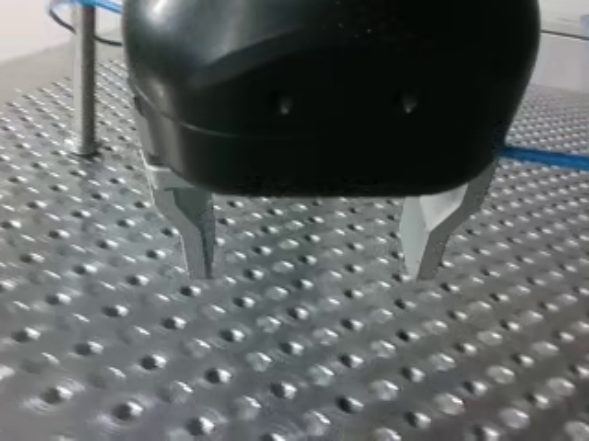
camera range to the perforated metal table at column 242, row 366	17.0 centimetres
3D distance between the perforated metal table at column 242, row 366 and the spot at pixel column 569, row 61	114.5 centimetres
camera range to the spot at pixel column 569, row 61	111.4 centimetres
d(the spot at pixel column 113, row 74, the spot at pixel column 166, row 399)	35.8 centimetres
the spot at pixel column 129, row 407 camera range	14.8 centimetres
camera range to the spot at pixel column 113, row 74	44.9 centimetres
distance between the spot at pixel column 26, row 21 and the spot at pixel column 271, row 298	122.5 centimetres
